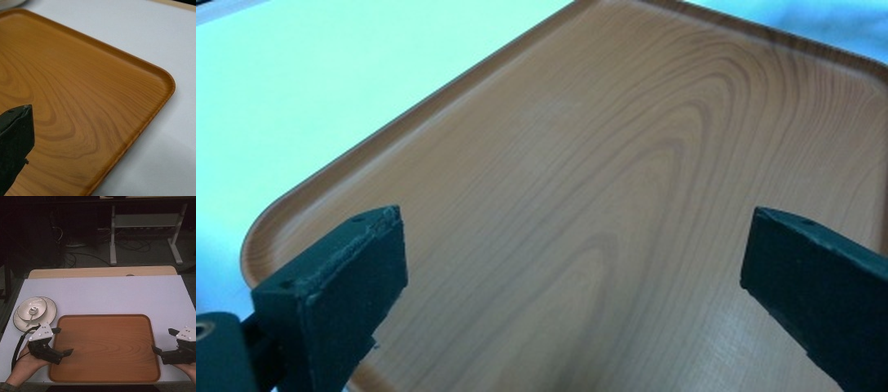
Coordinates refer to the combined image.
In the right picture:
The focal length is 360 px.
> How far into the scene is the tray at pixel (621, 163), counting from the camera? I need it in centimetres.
roughly 21.3 cm
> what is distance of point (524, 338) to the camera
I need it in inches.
roughly 5.9 in
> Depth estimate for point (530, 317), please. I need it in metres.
roughly 0.156 m
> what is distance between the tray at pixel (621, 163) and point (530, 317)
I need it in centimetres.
roughly 10.6 cm
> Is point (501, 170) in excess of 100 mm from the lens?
yes
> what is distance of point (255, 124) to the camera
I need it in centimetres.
roughly 23.3 cm
